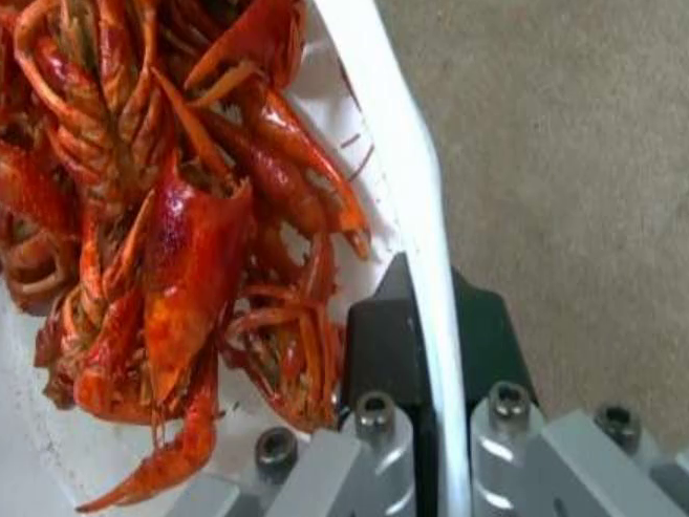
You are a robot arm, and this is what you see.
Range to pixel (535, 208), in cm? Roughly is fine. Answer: 67
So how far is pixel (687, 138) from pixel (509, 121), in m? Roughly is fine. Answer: 0.22
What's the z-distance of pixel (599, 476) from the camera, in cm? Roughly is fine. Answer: 7
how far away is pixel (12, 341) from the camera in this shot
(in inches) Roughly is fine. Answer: 8
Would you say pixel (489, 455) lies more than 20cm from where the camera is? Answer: no
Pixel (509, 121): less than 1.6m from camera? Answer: yes
